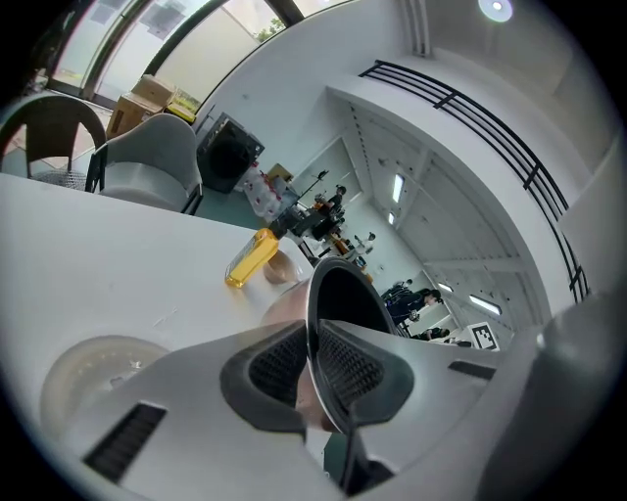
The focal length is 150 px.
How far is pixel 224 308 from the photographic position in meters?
0.296

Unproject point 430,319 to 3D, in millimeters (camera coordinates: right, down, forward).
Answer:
(4129, 2463, 4089)

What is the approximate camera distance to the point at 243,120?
1.976 meters

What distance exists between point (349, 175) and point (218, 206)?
452.7cm

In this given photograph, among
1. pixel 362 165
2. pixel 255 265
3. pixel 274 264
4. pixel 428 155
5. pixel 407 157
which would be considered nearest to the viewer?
pixel 255 265

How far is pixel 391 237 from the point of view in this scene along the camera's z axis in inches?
205.39

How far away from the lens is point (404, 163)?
8.857 ft

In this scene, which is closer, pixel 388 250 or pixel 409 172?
pixel 409 172

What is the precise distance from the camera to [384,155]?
3.175 metres

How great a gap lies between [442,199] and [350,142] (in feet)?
9.201

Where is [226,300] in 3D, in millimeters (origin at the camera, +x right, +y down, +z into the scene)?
(-198, 122, 312)

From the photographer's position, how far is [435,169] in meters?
1.963

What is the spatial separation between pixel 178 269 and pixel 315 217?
3882mm

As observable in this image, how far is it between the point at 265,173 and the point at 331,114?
2031mm

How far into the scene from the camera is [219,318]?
0.273 metres

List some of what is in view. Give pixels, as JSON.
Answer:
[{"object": "tray", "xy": [99, 377]}, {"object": "table", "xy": [119, 265]}]

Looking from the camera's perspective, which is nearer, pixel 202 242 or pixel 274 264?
pixel 202 242

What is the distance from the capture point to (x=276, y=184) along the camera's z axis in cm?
321.6
